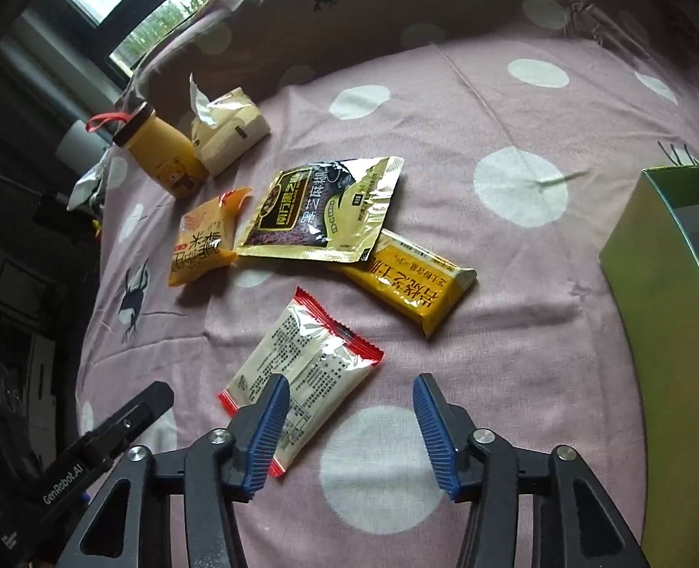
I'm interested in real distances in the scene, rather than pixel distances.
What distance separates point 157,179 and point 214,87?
22.9 cm

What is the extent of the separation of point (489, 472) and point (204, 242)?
23.9 cm

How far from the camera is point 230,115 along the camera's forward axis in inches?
10.71

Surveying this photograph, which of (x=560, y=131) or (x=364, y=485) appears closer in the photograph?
(x=364, y=485)

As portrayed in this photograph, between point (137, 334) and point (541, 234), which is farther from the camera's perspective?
point (137, 334)

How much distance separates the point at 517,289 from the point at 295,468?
0.525ft

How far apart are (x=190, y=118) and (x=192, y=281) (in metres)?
0.362

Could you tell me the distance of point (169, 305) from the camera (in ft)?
0.825

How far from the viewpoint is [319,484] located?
134 millimetres

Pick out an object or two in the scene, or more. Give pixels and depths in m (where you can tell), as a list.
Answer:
- orange packet [205,240]: 0.220 m
- green box [660,283]
- tissue pack [231,131]: 0.282 m
- yellow bear bottle [165,159]: 0.281 m
- black-and-gold pouch [322,212]: 0.205 m
- yellow bar packet [412,283]: 0.155 m

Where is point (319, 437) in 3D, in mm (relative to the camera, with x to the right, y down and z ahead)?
(-17, 86, 148)

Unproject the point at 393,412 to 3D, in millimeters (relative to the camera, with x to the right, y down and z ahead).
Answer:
(23, 66, 139)

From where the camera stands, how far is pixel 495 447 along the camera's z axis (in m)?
0.066

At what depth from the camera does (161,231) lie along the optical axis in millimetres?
318

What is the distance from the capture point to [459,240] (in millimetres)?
166

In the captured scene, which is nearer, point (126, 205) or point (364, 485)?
point (364, 485)

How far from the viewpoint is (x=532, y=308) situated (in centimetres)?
13.1

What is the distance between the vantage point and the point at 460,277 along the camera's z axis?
0.480 ft
